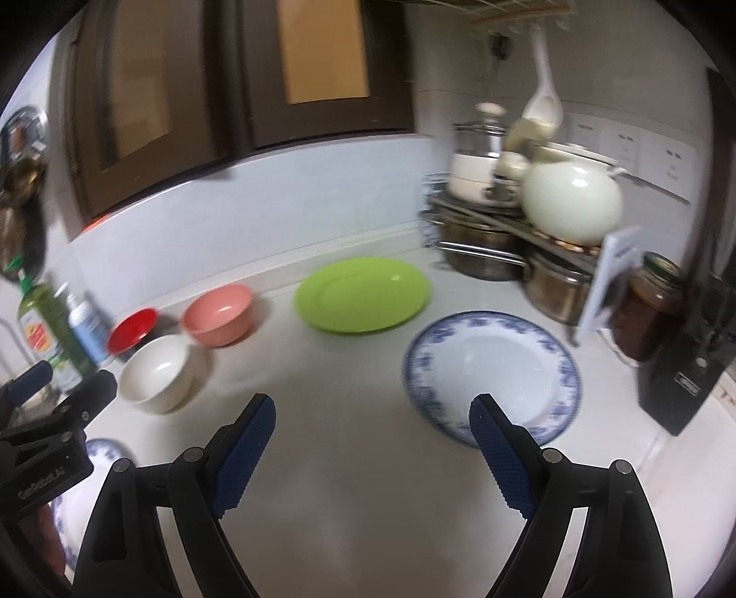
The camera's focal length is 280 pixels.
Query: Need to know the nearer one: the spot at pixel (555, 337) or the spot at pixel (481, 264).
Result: The spot at pixel (555, 337).
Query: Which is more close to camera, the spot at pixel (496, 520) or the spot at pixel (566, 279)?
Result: The spot at pixel (496, 520).
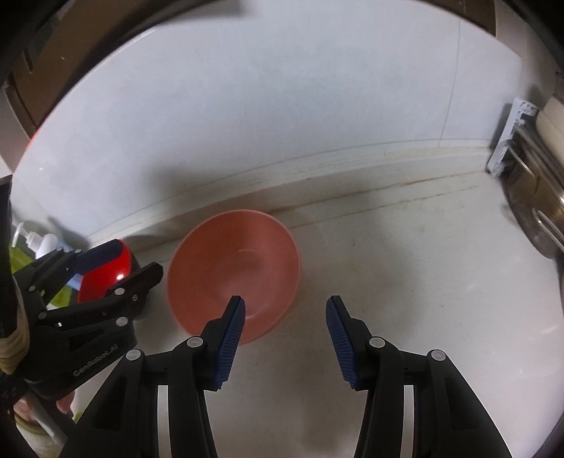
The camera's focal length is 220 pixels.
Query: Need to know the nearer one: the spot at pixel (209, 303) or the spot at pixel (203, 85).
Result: The spot at pixel (203, 85).
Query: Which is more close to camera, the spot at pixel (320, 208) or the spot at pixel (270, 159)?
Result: The spot at pixel (270, 159).
